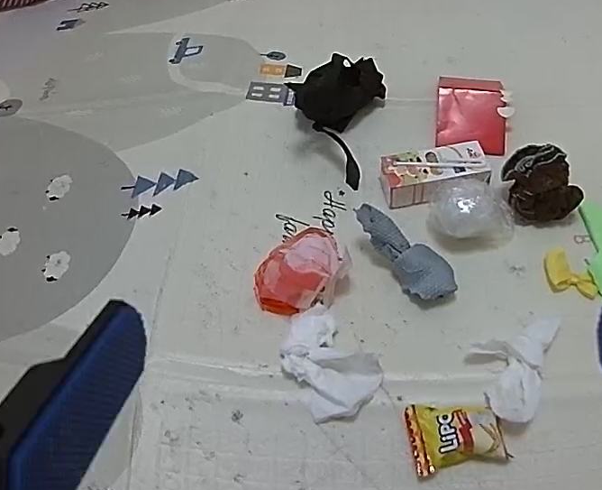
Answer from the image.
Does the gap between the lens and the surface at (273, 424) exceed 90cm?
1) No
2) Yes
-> 1
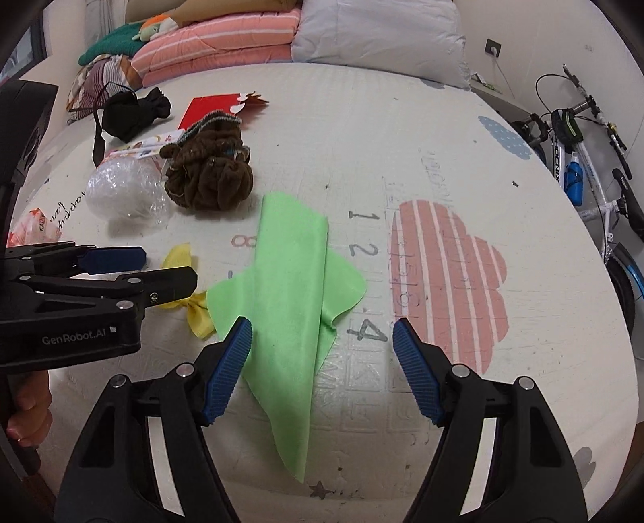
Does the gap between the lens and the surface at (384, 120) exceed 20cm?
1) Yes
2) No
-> 1
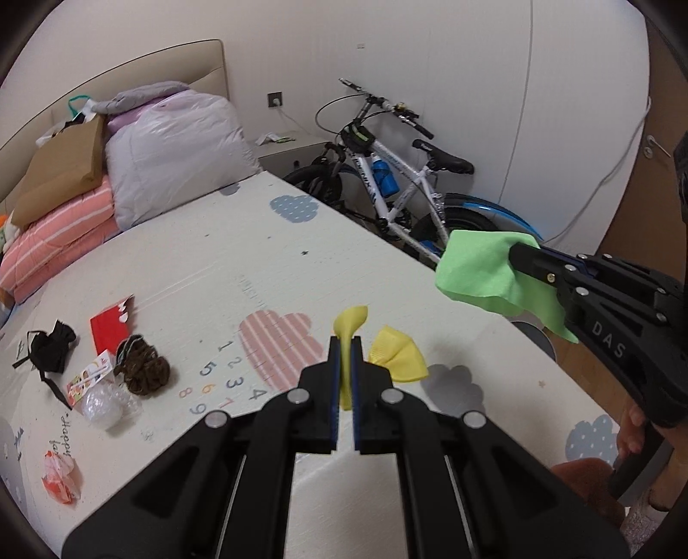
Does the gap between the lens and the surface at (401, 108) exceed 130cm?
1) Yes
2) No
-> 2
